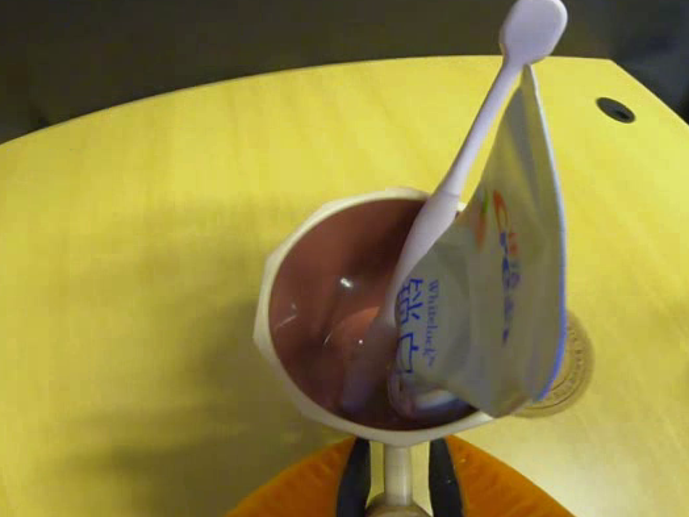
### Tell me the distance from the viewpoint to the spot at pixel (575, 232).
11.8 inches

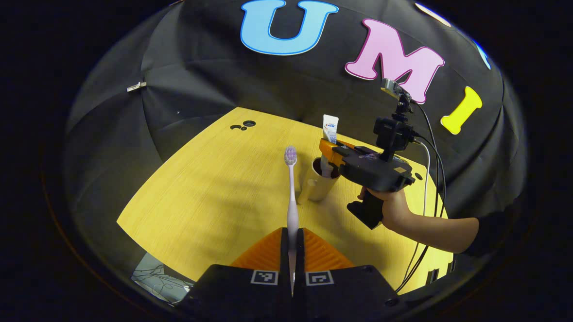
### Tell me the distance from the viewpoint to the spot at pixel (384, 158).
8.1 inches

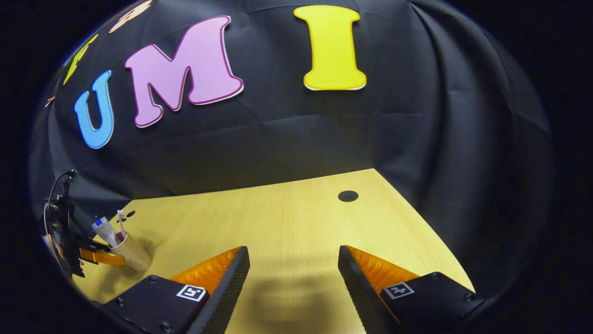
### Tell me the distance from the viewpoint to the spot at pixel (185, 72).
13.2 inches

